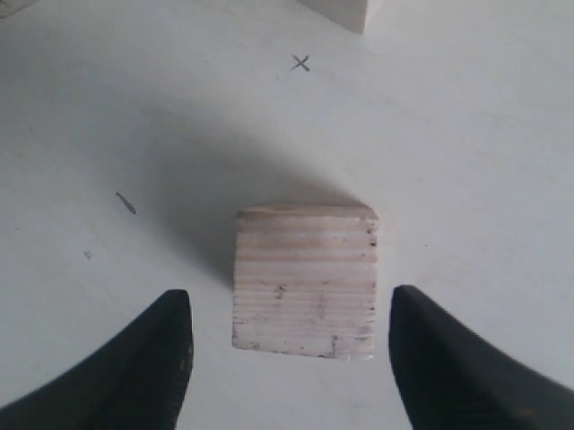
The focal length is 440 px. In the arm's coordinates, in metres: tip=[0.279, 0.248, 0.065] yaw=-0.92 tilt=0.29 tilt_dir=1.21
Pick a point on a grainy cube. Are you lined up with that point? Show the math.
Grainy cube: at (306, 259)
Where the gripper would land: (305, 283)
Gap right in the picture: about 0.000 m
Gap up in the picture: about 0.009 m
Picture right, in the arm's axes = (cos(yaw), sin(yaw)) = (cos(-0.92), sin(-0.92)) = (0.606, -0.796)
Picture up, in the arm's axes = (-sin(yaw), cos(yaw)) = (0.796, 0.606)
Move = gap right * picture right + gap up * picture up = 0.000 * (0.606, -0.796) + 0.009 * (0.796, 0.606) = (0.007, 0.005) m
New position = tip + move = (0.279, 0.248) + (0.007, 0.005) = (0.286, 0.253) m
Distance to move = sqrt(0.007^2 + 0.005^2) = 0.009 m
Lined up (within 0.02 m)? 0.009 < 0.02, so yes
